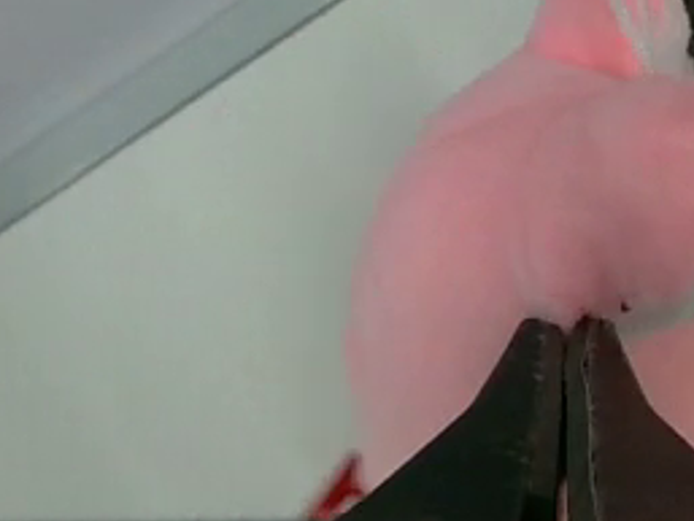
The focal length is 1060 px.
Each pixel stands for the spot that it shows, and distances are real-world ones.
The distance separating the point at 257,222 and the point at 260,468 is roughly 79 mm.
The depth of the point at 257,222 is 362 mm.
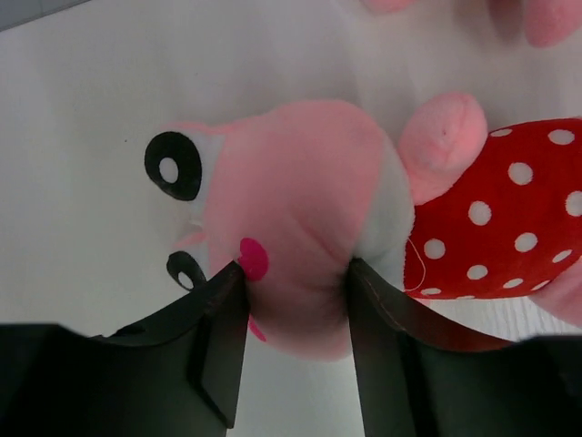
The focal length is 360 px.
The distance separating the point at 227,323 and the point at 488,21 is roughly 179 mm.
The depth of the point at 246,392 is 203 mm.
